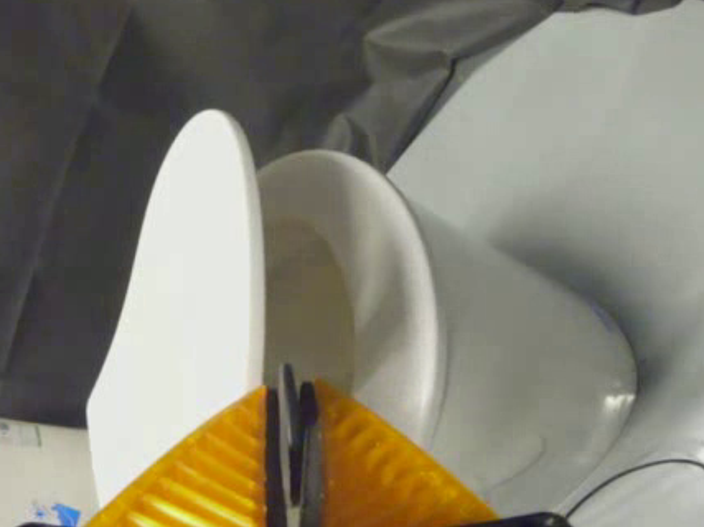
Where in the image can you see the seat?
(375, 274)

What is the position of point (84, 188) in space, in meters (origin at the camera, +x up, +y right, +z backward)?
(0.147, -0.493, -0.888)

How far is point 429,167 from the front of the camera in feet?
3.227

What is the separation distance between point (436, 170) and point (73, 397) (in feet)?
3.314

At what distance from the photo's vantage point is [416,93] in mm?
976

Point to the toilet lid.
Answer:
[185,290]

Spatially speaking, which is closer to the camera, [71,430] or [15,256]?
[71,430]

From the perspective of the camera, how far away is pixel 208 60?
2.872 feet

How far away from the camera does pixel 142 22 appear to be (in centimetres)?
78.0

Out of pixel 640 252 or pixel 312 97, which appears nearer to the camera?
pixel 640 252

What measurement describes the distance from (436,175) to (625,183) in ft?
1.338

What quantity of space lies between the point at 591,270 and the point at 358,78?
0.641m

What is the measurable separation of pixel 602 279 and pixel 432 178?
0.439 m

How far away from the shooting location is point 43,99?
75.9 centimetres

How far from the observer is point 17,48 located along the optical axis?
684 millimetres

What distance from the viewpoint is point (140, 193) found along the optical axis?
0.959 m

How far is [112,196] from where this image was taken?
92.9 cm

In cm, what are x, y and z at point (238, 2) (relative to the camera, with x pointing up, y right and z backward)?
(51.9, -19.2, -80.5)

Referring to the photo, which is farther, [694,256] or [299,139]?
[299,139]
